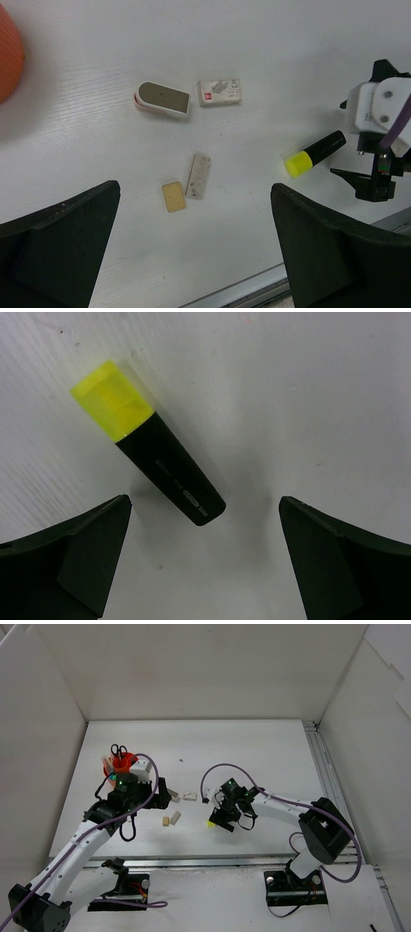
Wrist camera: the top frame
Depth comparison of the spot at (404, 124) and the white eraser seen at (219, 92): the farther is the white eraser seen at (219, 92).
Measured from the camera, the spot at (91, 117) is 29.2 cm away.
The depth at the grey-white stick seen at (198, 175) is 30.9 cm.
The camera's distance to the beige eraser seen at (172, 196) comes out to 29.9 cm.
